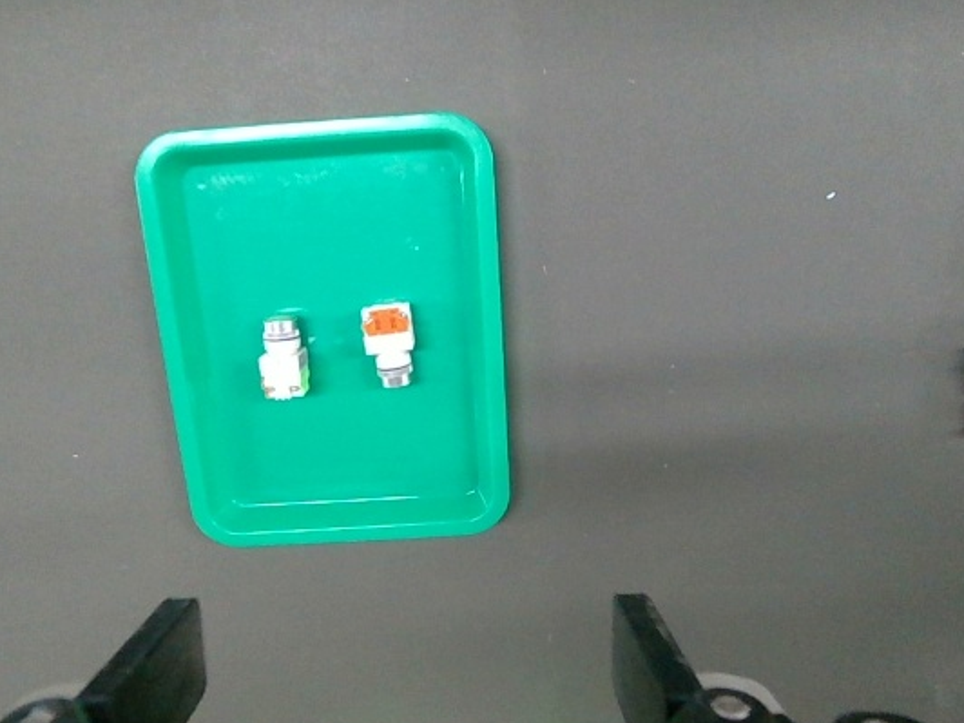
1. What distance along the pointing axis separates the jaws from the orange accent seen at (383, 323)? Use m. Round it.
0.38 meters
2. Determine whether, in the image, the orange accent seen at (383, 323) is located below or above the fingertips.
above
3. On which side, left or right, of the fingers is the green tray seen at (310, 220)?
left
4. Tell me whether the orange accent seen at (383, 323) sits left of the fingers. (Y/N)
Y
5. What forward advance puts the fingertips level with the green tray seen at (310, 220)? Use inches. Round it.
16 inches
